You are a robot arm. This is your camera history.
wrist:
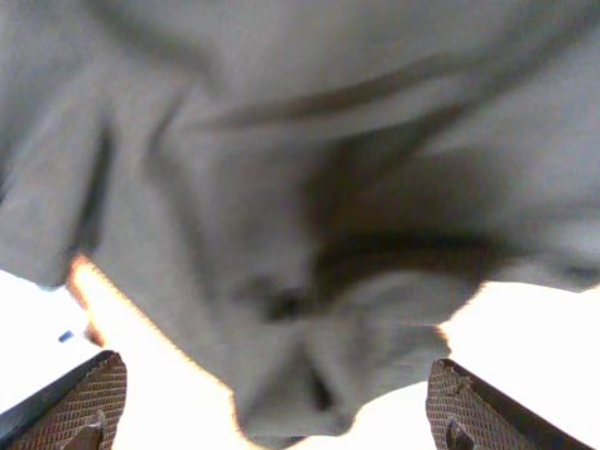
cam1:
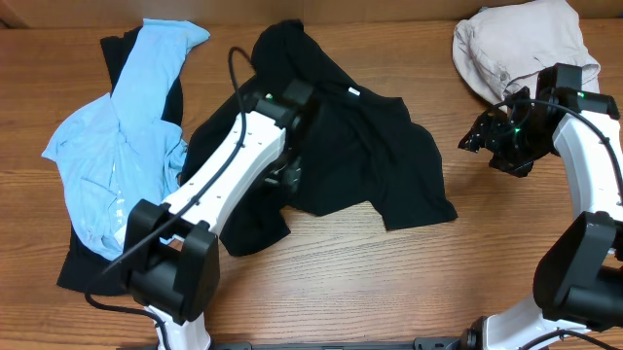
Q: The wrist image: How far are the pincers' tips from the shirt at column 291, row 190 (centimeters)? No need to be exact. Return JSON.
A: {"result_cm": 11}
